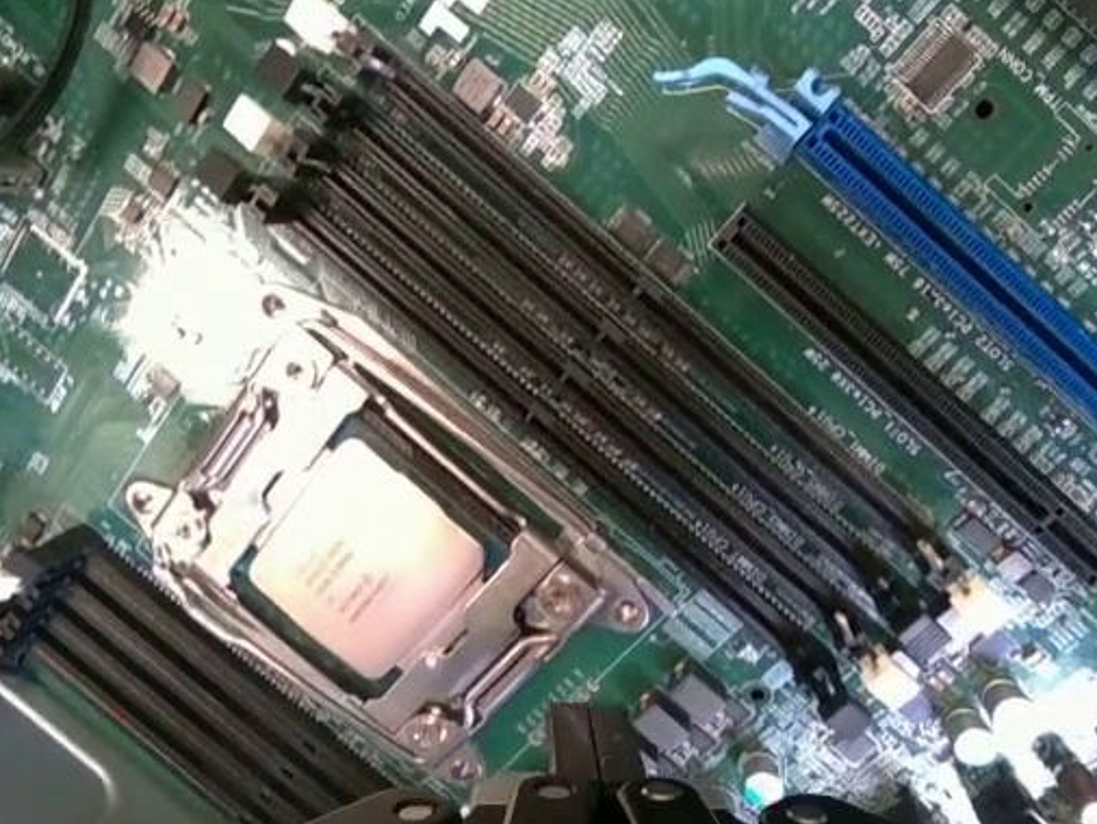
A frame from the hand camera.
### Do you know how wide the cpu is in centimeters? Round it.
~4 centimetres

